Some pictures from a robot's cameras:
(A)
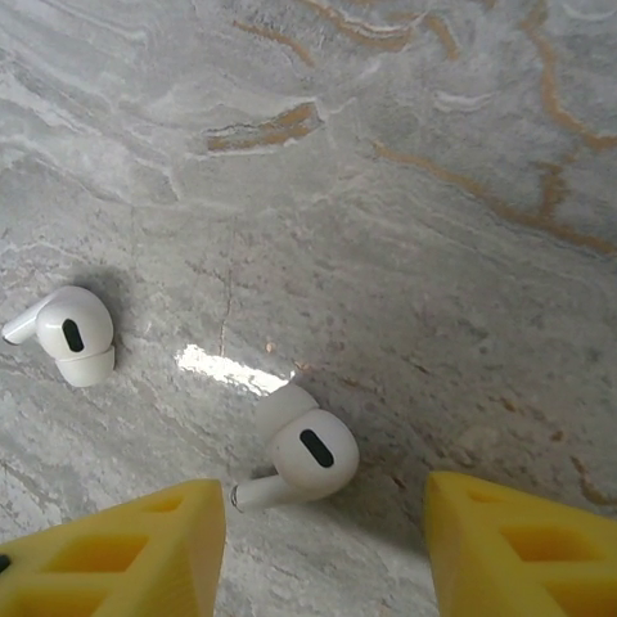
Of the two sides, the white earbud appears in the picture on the left.
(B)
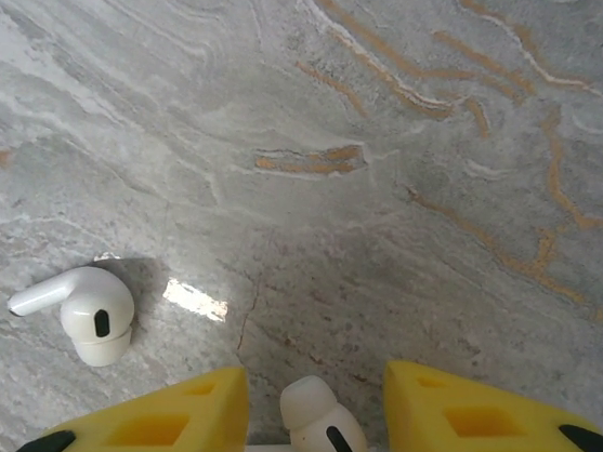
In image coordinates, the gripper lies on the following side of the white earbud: right.
